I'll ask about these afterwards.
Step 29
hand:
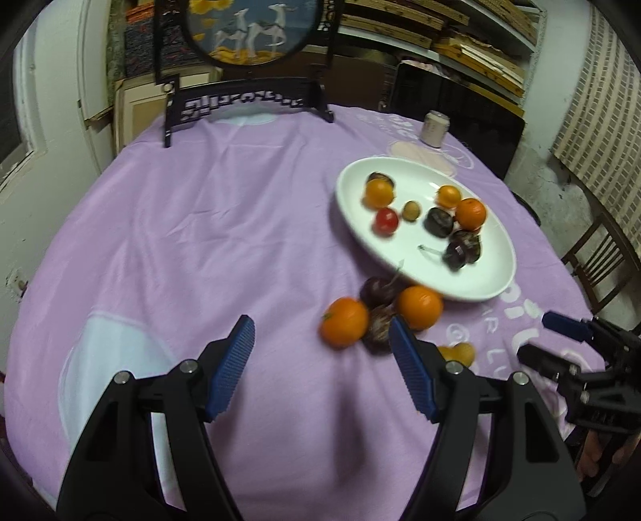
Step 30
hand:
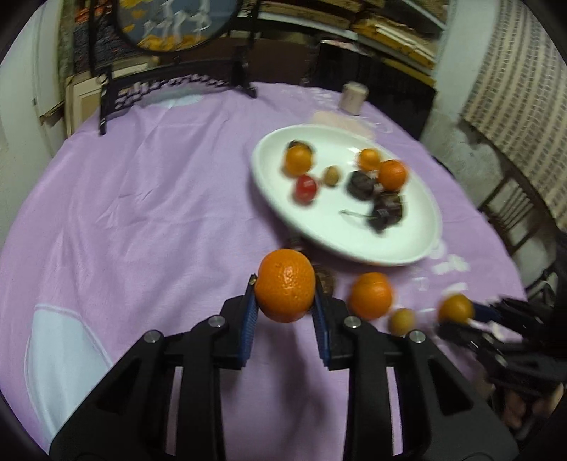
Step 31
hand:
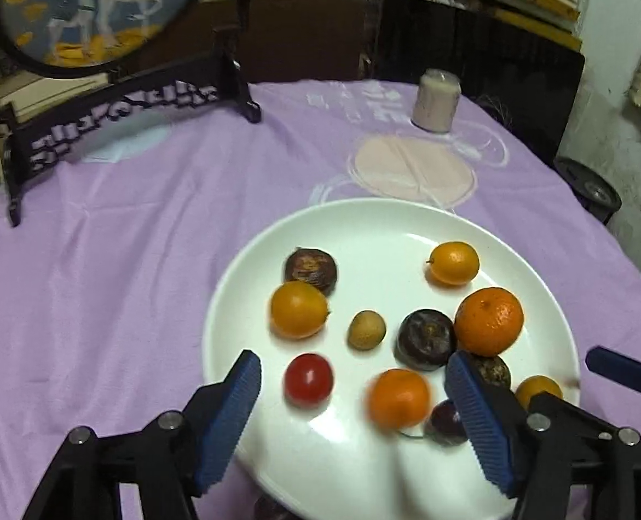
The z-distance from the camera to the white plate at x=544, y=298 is 22.2 cm.
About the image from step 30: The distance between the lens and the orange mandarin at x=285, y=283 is 9.4 cm.
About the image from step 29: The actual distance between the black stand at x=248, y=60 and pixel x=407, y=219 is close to 45.0 cm.
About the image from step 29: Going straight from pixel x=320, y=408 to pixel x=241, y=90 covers 56.9 cm.
